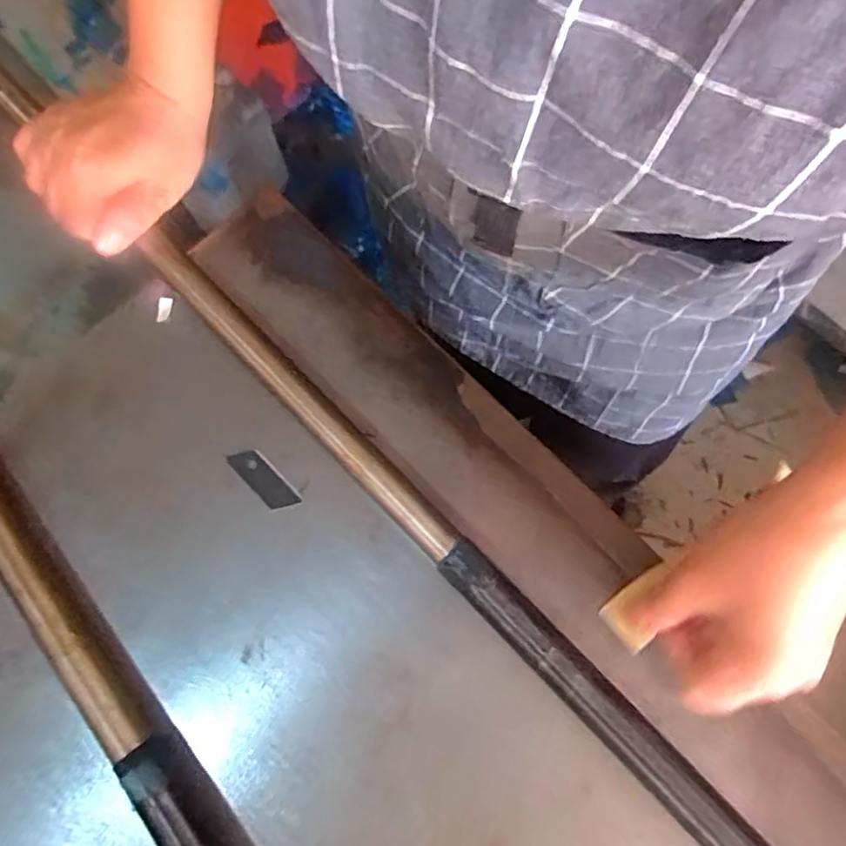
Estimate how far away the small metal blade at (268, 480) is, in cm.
37.2
